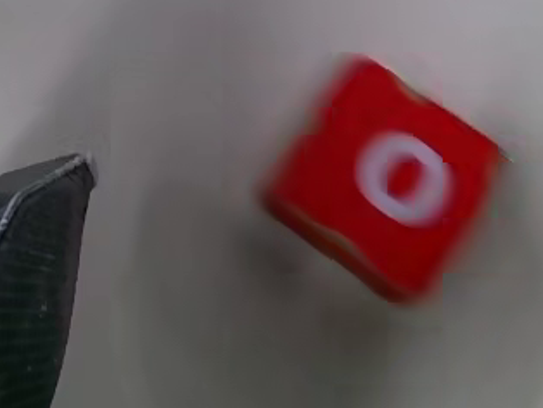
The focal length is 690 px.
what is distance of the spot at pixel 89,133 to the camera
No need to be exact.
I'd say 11 centimeters.
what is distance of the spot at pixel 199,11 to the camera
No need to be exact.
I'd say 12 centimeters.
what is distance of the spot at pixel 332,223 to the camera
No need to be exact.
I'd say 11 centimeters.
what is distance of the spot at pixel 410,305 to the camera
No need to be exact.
I'd say 11 centimeters.
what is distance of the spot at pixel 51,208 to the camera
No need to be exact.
I'd say 8 centimeters.
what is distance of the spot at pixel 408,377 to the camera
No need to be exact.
I'd say 11 centimeters.
